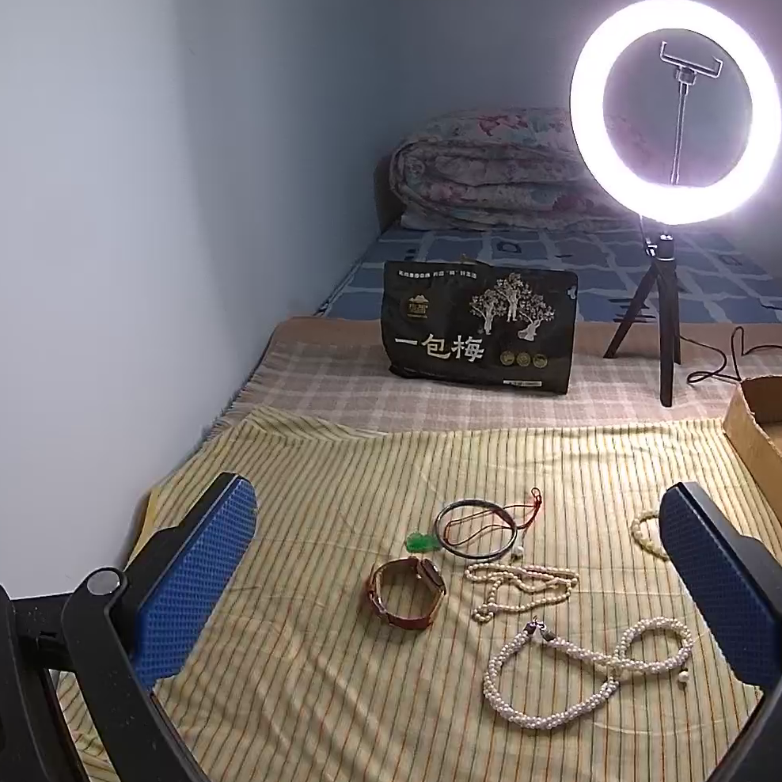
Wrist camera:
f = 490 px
Say the depth of the tripod located at (659, 248). Give it in centimetres. Roughly is fine. Just the number. 54
Say the depth of the brown leather watch located at (413, 566). Give it in centimetres. Roughly is fine. Just the number. 36
Say the depth of the black printed bag located at (453, 323). Give it in centimetres. Roughly is fine. Just the number. 59
Report the longest visible dimension of the black printed bag located at (453, 323). Give it in centimetres. Roughly is fine. Just the number. 23
